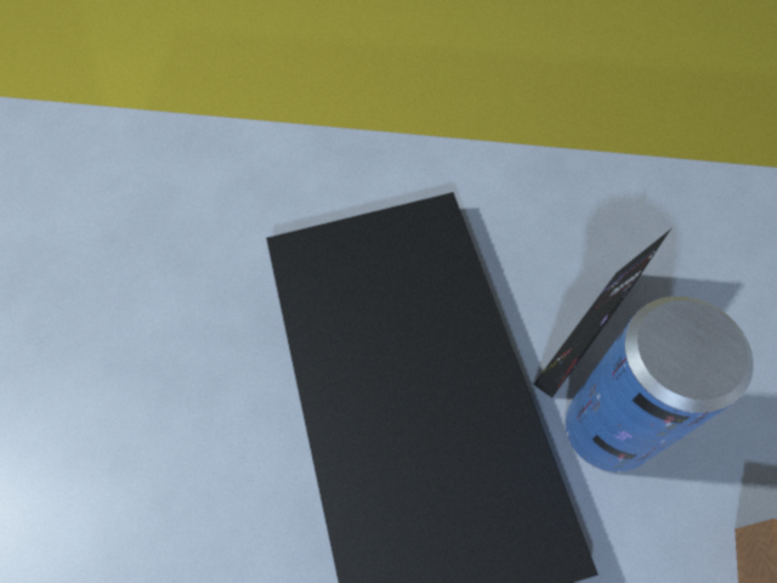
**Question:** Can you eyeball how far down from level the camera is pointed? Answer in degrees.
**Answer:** 63 deg

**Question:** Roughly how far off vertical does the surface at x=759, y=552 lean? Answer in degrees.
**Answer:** 0 deg

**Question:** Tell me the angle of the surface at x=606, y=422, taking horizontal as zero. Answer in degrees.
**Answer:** 90 deg

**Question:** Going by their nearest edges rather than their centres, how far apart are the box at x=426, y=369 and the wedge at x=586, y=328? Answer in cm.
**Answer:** 0.9 centimeters

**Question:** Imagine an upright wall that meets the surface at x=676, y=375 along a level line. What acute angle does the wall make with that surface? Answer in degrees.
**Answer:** 90 deg

